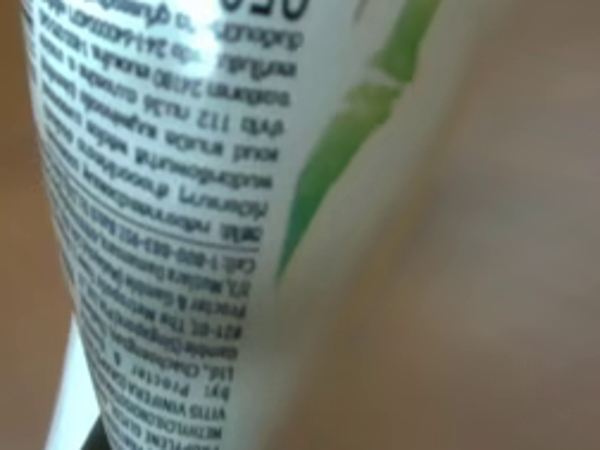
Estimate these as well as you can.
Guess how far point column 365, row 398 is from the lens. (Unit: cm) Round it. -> 29 centimeters
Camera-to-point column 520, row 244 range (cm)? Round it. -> 29 centimeters
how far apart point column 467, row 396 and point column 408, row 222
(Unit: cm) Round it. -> 6 centimeters
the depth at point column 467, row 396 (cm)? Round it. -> 29 centimeters
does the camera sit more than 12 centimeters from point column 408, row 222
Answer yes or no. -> yes
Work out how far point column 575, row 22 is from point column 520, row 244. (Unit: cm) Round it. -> 8 centimeters
